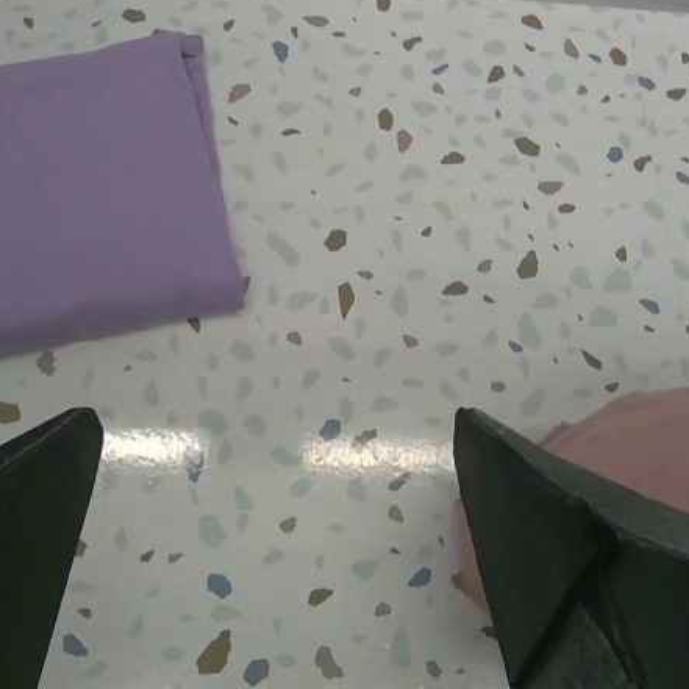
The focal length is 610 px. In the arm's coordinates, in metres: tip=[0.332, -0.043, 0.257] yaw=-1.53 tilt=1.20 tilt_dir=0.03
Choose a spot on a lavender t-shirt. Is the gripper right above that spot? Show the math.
Lavender t-shirt: pixel (32, 235)
Spot straight below the gripper: (271, 498)
Offset right in the image: about -0.159 m
Offset up in the image: about 0.160 m
Image right, in the arm's axes = (cos(yaw), sin(yaw)) = (cos(-1.53), sin(-1.53)) = (0.041, -0.999)
Image up, in the arm's axes = (-sin(yaw), cos(yaw)) = (0.999, 0.041)
Move = offset right * image right + offset up * image up = -0.159 * (0.041, -0.999) + 0.160 * (0.999, 0.041) = (0.153, 0.165) m
New position = tip + move = (0.332, -0.043) + (0.153, 0.165) = (0.485, 0.122) m
Length of the move = sqrt(0.153^2 + 0.165^2) = 0.225 m
Lined up (within 0.02 m)? 0.225 >= 0.02, so no
